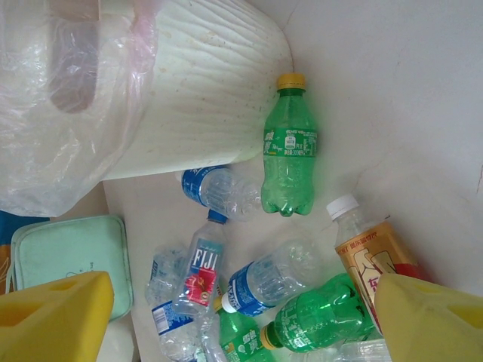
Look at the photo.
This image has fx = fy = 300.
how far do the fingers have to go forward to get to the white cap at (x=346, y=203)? It's 19.0 centimeters.
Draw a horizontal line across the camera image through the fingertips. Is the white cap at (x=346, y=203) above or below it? The white cap at (x=346, y=203) appears above the fingertips in the camera image.
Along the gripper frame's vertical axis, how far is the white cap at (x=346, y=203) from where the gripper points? Move 8.3 centimeters down.
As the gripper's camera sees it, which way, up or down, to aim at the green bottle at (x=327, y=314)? Down, in the camera frame.
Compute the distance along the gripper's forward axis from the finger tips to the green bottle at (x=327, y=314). Approx. 14.2 centimeters.
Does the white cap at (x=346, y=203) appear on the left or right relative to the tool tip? Right!
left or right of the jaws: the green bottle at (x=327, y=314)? It's right for the green bottle at (x=327, y=314).
